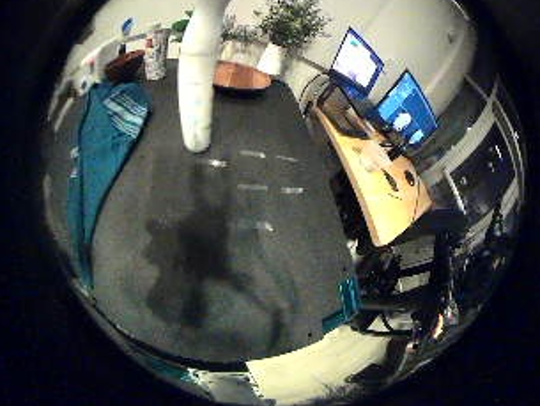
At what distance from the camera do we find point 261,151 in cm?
25.4

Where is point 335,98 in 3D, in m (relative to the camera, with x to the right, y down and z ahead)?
(0.382, -0.591, 0.554)

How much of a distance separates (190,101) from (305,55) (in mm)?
652

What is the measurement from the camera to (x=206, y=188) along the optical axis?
19.4 centimetres

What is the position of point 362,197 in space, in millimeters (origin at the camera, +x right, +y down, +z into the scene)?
(265, -3, 336)

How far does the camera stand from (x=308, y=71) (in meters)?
0.437

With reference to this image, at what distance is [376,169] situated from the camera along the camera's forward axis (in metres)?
0.371

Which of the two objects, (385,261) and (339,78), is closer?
(339,78)

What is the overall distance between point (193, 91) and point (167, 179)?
0.134 m

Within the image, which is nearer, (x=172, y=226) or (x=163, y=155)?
(x=172, y=226)

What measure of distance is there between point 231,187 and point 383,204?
0.455 m

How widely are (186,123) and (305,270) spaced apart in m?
0.278

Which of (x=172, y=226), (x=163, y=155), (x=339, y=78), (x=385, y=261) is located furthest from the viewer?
(x=385, y=261)

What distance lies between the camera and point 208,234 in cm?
17.4

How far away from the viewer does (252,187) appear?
0.221 meters

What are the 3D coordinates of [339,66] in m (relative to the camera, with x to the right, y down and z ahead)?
(0.273, -0.528, 0.298)

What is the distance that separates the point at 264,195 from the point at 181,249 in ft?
0.475

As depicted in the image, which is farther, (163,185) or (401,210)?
(401,210)

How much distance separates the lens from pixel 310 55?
0.352 metres

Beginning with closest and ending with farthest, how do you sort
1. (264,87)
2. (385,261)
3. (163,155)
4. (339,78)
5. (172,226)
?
1. (172,226)
2. (163,155)
3. (264,87)
4. (339,78)
5. (385,261)

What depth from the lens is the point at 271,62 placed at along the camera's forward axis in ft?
1.049

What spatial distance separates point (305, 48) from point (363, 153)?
559 mm

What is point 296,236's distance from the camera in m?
0.213
